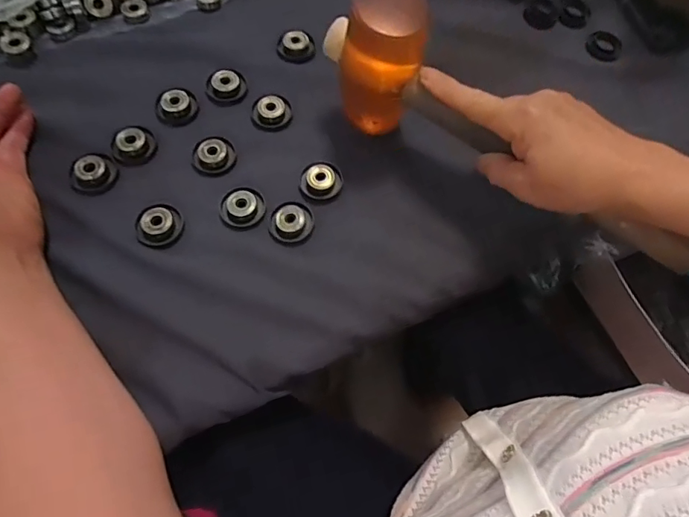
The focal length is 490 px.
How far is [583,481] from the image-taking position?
0.215 m

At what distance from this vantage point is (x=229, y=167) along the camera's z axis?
0.400 m

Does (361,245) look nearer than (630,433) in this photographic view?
No

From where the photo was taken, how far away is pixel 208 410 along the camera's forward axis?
1.066 feet

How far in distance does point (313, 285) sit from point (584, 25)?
372 millimetres

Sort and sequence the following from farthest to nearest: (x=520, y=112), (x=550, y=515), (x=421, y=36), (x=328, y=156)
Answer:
(x=328, y=156) > (x=421, y=36) > (x=520, y=112) > (x=550, y=515)

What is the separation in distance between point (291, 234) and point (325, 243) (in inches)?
1.01

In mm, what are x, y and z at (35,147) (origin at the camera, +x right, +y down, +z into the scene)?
(-234, -85, 402)

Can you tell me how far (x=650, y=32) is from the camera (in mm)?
442

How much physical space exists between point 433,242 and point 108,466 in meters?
0.251

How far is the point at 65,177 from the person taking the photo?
39.5 cm

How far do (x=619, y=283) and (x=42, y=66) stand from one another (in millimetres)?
702

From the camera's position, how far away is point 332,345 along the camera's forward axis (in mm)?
338

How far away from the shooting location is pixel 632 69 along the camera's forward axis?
44.3 cm

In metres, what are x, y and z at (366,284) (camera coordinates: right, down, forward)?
(0.017, 0.020, 0.358)

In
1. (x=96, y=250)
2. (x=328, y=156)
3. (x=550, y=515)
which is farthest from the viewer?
(x=328, y=156)

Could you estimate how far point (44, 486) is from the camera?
268 mm

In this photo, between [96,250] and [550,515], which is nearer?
[550,515]

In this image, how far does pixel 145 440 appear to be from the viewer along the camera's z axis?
12.06 inches

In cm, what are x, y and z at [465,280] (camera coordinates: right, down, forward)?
(9.4, 1.7, 36.6)

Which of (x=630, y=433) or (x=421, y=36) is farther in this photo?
(x=421, y=36)

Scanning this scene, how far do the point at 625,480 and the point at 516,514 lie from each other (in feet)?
0.176

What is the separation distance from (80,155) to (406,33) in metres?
0.261
